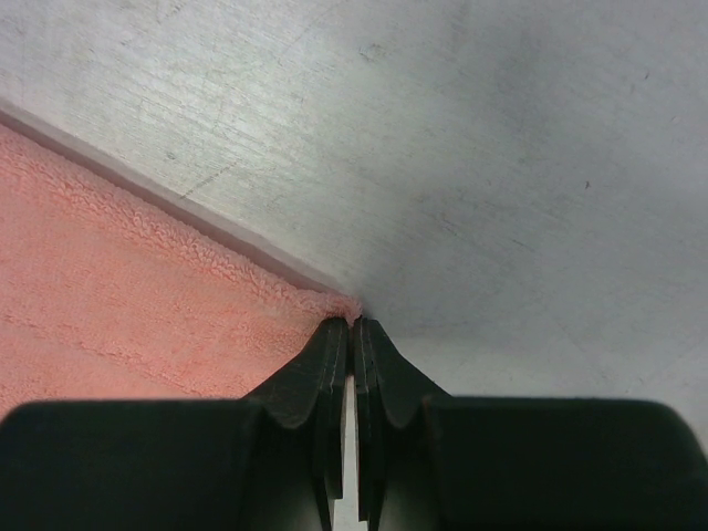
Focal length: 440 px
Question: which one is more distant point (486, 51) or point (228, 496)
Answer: point (486, 51)

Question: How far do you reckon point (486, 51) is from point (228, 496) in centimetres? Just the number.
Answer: 10.6

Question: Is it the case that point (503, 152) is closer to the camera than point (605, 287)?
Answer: Yes

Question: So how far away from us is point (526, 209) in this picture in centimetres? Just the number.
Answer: 12.3

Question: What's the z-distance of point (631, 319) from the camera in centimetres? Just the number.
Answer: 14.3

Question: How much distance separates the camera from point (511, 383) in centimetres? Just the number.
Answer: 16.3

